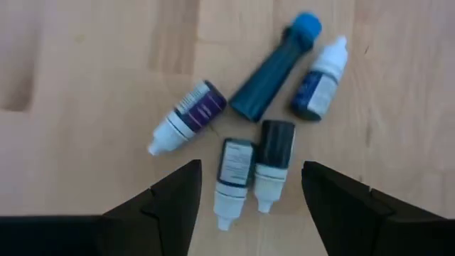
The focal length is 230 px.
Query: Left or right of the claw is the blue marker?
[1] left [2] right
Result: 2
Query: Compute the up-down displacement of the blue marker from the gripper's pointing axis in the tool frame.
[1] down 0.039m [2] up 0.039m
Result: 2
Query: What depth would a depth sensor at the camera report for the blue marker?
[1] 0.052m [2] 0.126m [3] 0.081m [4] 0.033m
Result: 2
